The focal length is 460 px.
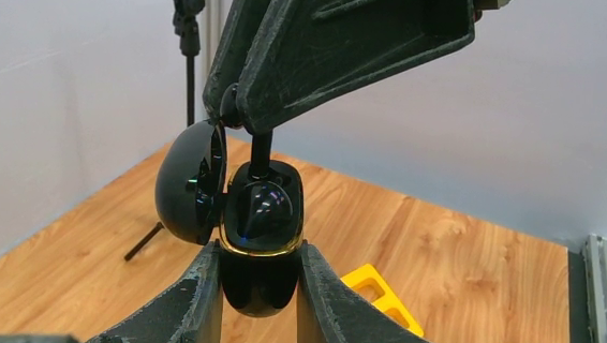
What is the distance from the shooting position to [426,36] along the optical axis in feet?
0.51

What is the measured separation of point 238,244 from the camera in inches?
4.49

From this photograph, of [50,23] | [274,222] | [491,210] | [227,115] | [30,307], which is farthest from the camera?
[491,210]

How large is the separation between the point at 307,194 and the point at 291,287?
673mm

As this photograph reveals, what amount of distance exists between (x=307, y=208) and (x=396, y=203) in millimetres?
159

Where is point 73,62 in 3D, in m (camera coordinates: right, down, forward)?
(-0.315, -0.149, 0.618)

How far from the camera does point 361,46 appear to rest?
0.14 m

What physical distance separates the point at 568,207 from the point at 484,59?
0.28 meters

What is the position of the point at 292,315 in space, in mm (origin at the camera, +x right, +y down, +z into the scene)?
(-15, 181, 571)

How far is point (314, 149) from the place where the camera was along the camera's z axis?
924 millimetres

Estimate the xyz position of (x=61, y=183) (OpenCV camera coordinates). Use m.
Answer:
(-0.358, 0.018, 0.657)

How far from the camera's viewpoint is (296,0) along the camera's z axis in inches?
5.06

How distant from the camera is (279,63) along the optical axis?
131 millimetres

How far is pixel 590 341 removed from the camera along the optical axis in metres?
0.61

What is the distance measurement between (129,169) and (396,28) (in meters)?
0.72

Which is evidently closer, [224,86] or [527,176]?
[224,86]

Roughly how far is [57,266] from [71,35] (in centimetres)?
30.9

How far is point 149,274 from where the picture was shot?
598 mm

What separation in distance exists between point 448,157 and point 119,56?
1.856 ft

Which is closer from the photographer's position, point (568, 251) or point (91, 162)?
point (91, 162)

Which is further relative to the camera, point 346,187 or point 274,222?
point 346,187

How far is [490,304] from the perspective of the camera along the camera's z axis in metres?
0.63

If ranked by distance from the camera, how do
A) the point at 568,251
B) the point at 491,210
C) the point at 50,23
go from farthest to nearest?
1. the point at 491,210
2. the point at 568,251
3. the point at 50,23
